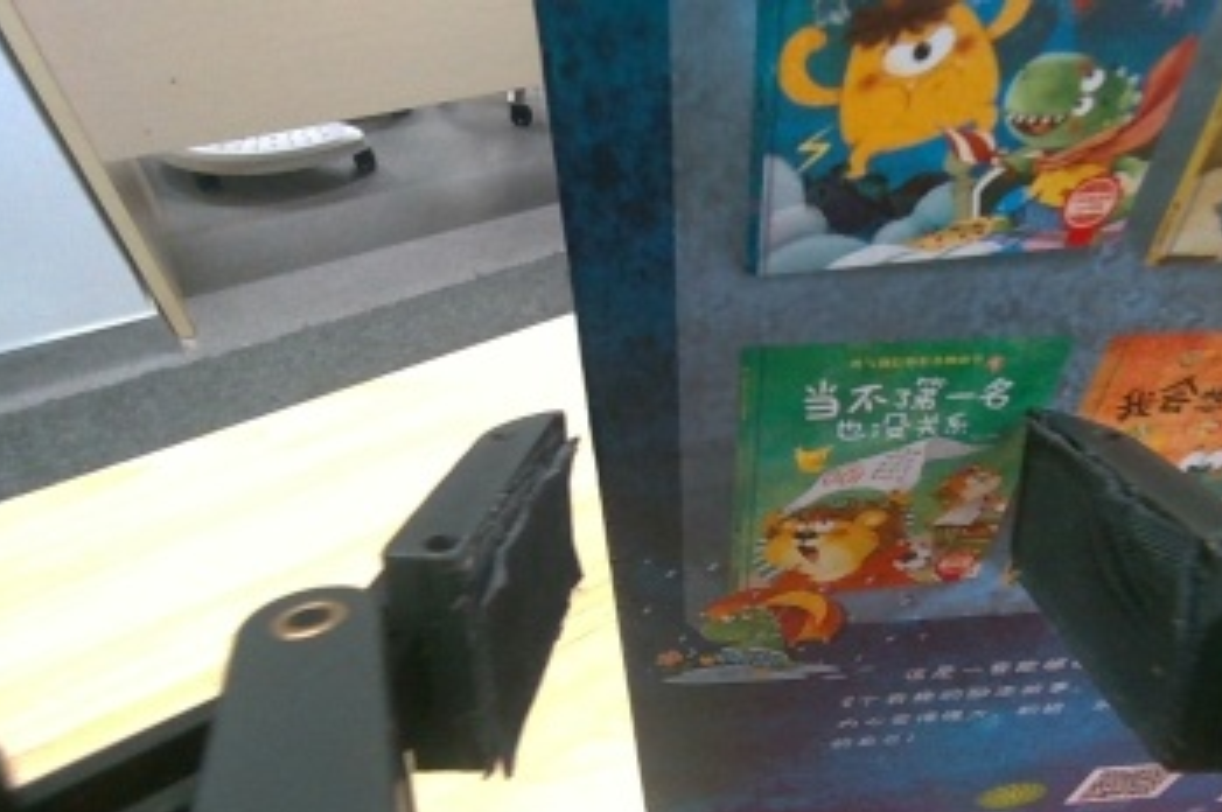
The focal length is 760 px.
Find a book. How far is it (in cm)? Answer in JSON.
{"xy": [964, 117], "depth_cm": 7.4}
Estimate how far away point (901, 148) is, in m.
0.076
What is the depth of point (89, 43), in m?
1.037
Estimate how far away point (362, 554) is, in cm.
32.6
